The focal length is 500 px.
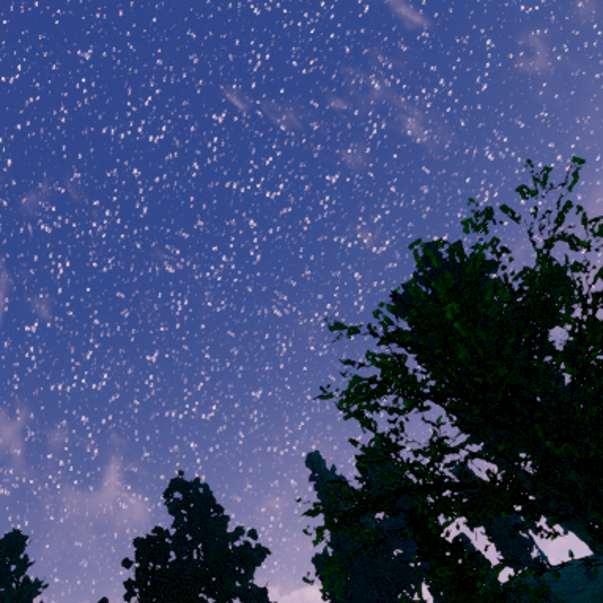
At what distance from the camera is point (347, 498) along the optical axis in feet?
45.4

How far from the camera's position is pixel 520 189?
15.4 metres

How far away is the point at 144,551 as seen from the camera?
2617 inches

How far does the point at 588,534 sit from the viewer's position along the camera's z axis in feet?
38.2

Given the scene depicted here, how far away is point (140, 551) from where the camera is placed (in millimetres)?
68027

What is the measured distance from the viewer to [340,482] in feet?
48.7

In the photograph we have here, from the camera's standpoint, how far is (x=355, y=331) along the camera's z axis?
1411 cm

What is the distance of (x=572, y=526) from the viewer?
470 inches
